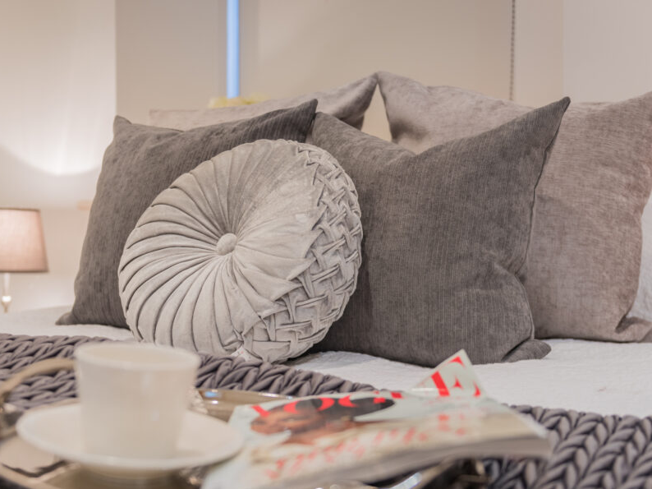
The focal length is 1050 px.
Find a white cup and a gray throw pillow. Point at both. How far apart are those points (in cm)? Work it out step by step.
White cup: pixel (133, 397), depth ≈ 70.1 cm
Gray throw pillow: pixel (567, 199), depth ≈ 171.3 cm
Offset across the image ≈ 60.2 cm
Depth offset = 171.3 − 70.1 = 101.2 cm
Total distance = √(offset across the image² + depth offset²) = √(60.2² + 101.2²) = 117.8 cm
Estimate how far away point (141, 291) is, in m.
1.518
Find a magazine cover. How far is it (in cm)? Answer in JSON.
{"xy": [363, 437], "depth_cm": 70.8}
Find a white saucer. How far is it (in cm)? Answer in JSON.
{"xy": [71, 447], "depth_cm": 74.4}
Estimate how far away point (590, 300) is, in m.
1.669
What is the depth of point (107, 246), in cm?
179.0
